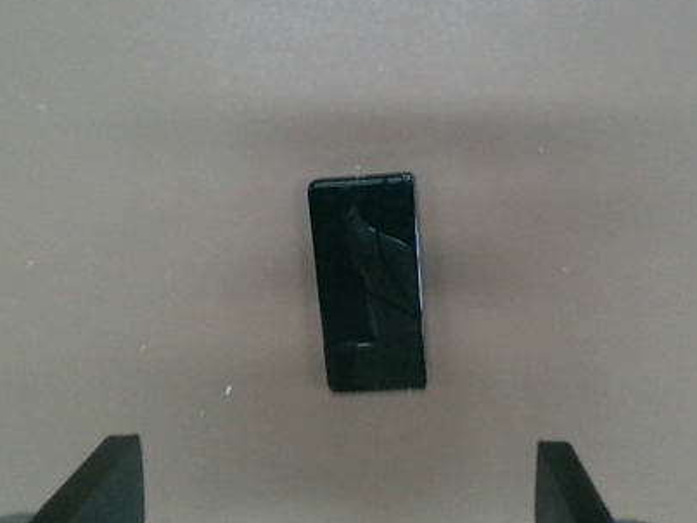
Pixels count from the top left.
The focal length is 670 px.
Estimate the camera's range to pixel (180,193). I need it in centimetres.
45.5 cm.
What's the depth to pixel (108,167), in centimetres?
45.2 cm.
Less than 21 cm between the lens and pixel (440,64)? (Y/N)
N.
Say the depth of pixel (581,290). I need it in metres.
0.462 m.
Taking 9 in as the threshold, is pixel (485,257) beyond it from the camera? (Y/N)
Y.
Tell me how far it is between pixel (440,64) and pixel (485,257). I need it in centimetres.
13.4 cm.
